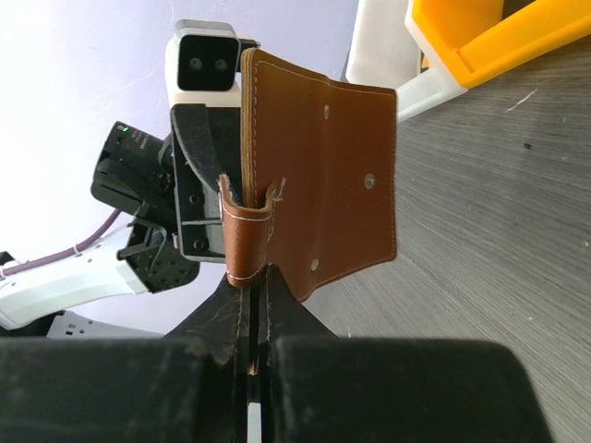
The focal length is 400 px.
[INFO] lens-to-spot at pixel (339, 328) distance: 19.2 inches
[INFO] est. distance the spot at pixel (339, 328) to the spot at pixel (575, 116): 13.0 inches
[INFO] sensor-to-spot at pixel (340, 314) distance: 19.5 inches
